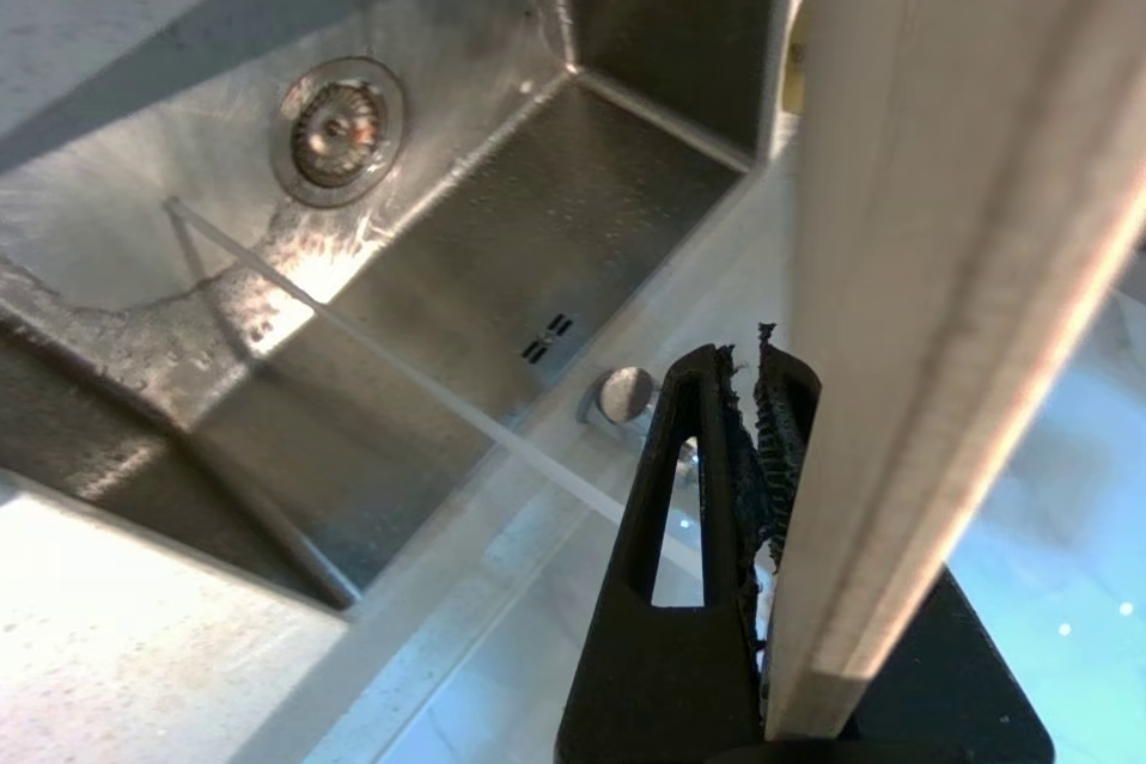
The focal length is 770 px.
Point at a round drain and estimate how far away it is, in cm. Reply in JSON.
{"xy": [340, 111], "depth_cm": 53.5}
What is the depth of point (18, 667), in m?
0.286
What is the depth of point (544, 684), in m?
0.622
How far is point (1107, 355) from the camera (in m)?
0.829
